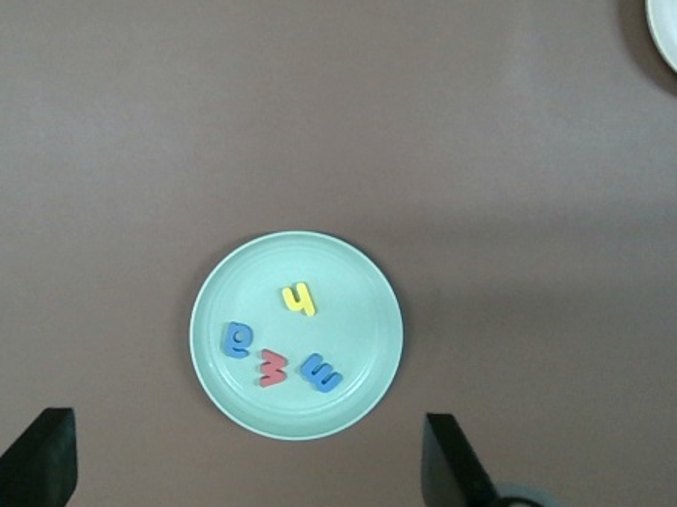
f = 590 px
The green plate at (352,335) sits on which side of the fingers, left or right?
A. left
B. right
B
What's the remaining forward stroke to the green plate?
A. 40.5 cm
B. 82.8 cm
A
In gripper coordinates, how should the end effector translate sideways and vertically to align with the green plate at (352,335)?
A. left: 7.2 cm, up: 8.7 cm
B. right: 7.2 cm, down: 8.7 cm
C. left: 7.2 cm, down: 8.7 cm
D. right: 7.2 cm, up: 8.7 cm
B
